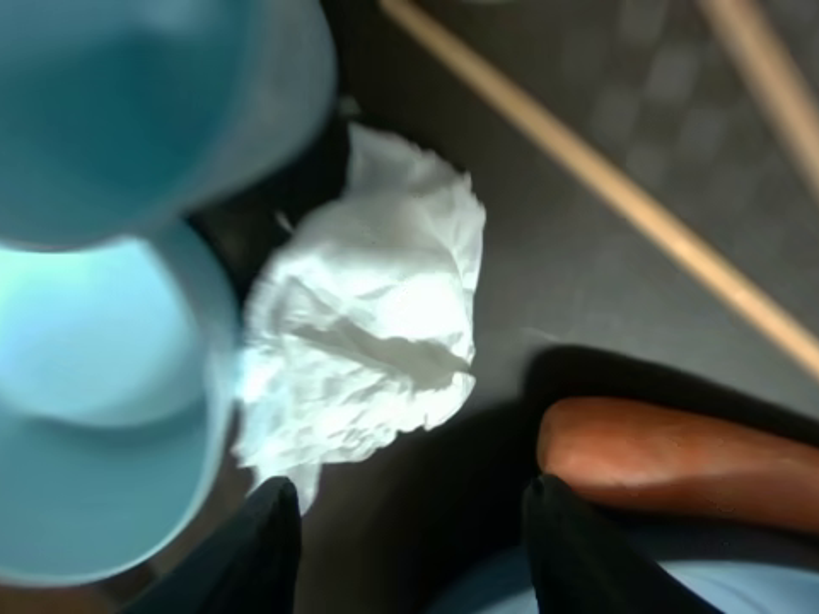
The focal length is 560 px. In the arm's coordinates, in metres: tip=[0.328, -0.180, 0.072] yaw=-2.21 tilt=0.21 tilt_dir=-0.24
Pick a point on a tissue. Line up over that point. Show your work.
Tissue: pixel (357, 355)
Spot straight below the gripper: (431, 351)
Gap right in the picture ≈ -0.015 m
Gap up in the picture ≈ 0.015 m
Picture right, in the arm's axes = (cos(yaw), sin(yaw)) = (cos(-2.21), sin(-2.21)) = (-0.597, -0.803)
Picture up, in the arm's axes = (-sin(yaw), cos(yaw)) = (0.803, -0.597)
Move = gap right × picture right + gap up × picture up = -0.015 × (-0.597, -0.803) + 0.015 × (0.803, -0.597) = (0.021, 0.003) m
Target = tip + move = (0.328, -0.180) + (0.021, 0.003) = (0.349, -0.177) m
Length of the move = √(0.021² + 0.003²) = 0.021 m
Lined up already (within 0.02 m)? 0.021 ≥ 0.02, so no
